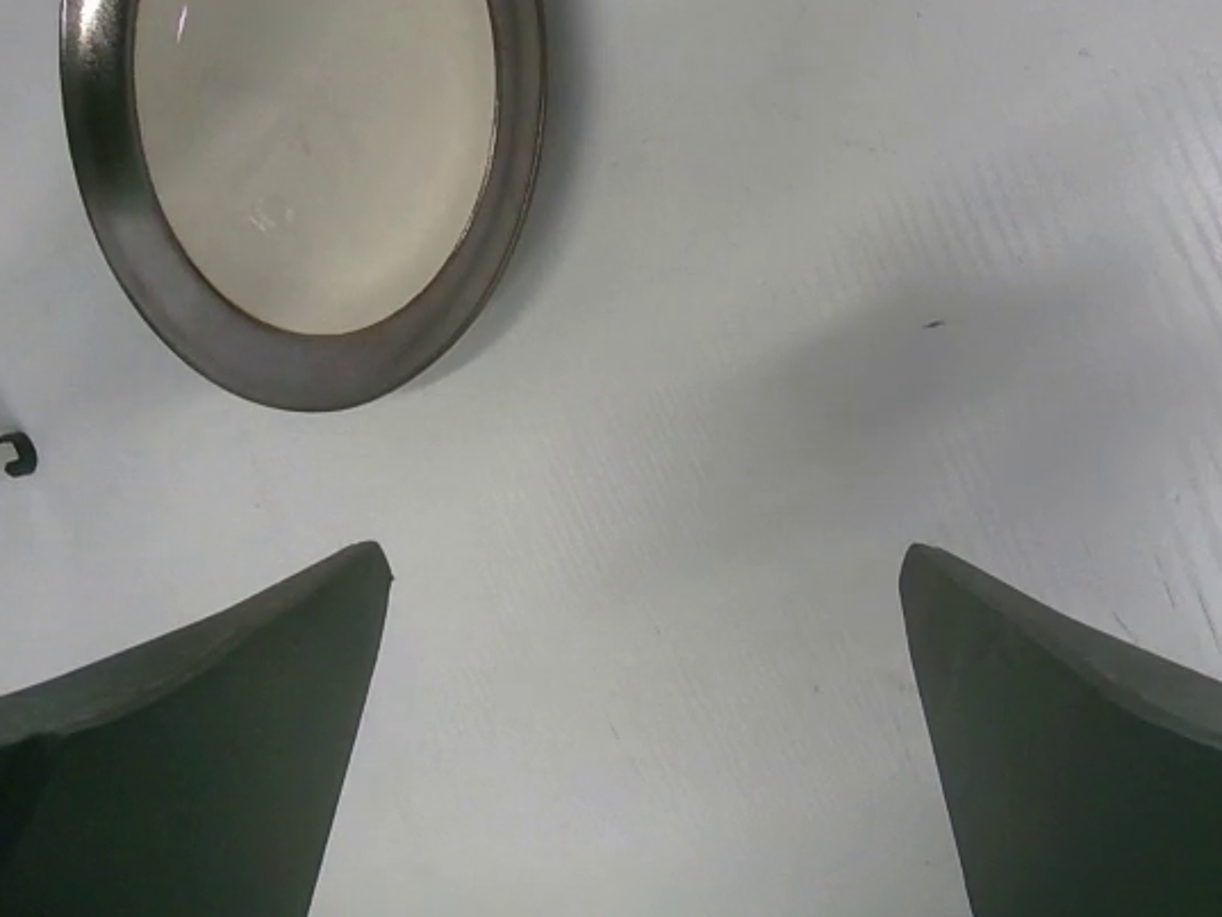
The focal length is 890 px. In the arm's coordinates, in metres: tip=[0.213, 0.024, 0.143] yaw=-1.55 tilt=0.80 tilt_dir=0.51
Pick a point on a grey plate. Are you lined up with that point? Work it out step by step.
Grey plate: pixel (274, 367)
Going straight down, the gripper lands at: (835, 438)
Offset right in the picture ≈ -0.203 m
Offset up in the picture ≈ 0.016 m
Picture right, in the arm's axes = (cos(yaw), sin(yaw)) = (cos(-1.55), sin(-1.55)) = (0.021, -1.000)
Picture up, in the arm's axes = (-sin(yaw), cos(yaw)) = (1.000, 0.021)
Move = offset right · picture right + offset up · picture up = -0.203 · (0.021, -1.000) + 0.016 · (1.000, 0.021) = (0.012, 0.203) m
Target = tip + move = (0.213, 0.024) + (0.012, 0.203) = (0.225, 0.227) m
Length of the move = √(0.012² + 0.203²) = 0.203 m
Lined up (within 0.02 m)? 0.203 ≥ 0.02, so no
